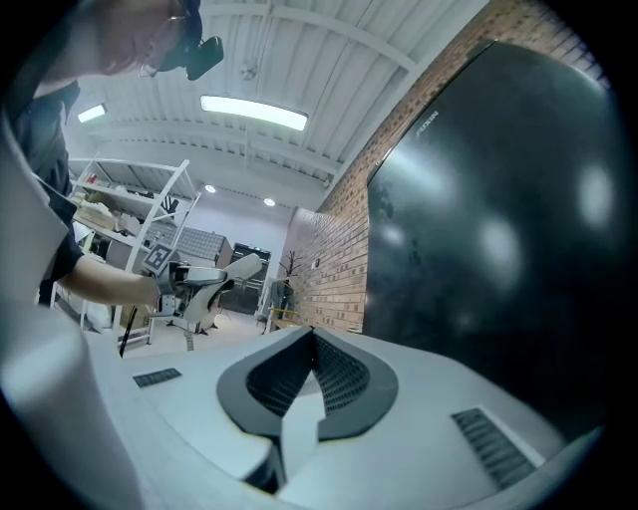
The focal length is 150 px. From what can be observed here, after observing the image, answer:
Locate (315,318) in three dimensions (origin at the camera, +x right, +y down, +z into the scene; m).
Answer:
(-0.020, 0.634, 1.416)

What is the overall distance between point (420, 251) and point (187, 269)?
1.273ft

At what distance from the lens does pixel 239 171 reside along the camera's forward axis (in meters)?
1.991

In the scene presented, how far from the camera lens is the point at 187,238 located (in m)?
2.283

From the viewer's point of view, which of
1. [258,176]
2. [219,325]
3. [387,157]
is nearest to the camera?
[387,157]

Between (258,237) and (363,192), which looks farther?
(258,237)

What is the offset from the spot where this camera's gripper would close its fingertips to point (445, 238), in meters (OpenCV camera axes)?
(0.144, -0.070, 0.027)

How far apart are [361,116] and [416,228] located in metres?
2.026

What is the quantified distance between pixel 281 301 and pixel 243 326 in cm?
234.0

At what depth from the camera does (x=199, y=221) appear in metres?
4.428

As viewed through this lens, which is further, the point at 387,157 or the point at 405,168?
the point at 387,157

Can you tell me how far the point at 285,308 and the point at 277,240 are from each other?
3474 mm

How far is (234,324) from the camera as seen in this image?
349.2 centimetres

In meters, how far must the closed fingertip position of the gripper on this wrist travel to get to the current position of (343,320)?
0.972

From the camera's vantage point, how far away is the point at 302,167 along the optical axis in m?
2.236

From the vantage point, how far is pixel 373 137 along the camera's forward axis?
1.199 metres

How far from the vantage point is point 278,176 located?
216.7 cm

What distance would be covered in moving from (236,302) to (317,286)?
495.5cm

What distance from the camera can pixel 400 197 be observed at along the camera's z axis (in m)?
0.218

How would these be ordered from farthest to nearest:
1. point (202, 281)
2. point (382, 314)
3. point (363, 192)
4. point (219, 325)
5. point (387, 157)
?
point (219, 325) → point (363, 192) → point (387, 157) → point (202, 281) → point (382, 314)

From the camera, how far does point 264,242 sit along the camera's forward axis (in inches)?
202.01

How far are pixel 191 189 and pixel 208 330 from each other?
2.457 metres

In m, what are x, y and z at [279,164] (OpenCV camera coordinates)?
(-0.617, -1.455, 2.209)

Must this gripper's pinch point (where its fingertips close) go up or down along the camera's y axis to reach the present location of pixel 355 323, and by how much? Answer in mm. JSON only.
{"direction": "down", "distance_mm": 364}

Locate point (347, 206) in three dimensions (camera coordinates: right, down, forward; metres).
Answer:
(0.288, -0.457, 1.402)

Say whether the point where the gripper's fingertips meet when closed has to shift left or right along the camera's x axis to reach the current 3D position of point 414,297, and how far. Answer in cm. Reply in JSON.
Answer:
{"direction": "right", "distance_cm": 12.2}

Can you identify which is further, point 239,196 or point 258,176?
point 239,196
